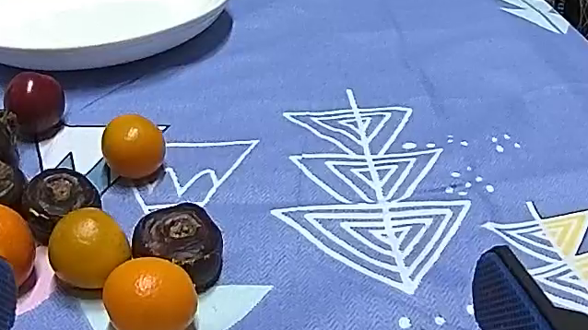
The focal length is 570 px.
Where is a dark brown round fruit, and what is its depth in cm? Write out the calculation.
Position in the image: (179, 233)
Edges: (142, 217), (222, 261)
Apparent size = √((222 - 142)² + (261 - 217)²) = 91 px
Actual size ≈ 4.2 cm
Distance from the camera = focal length · actual size / apparent size = 570 · 4.2 / 91 = 26.3 cm
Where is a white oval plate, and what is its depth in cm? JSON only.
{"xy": [97, 9], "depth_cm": 54.3}
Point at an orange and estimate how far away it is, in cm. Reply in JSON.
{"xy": [148, 296], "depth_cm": 20.4}
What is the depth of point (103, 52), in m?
0.393
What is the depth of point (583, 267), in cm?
23.1
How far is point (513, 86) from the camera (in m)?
0.398
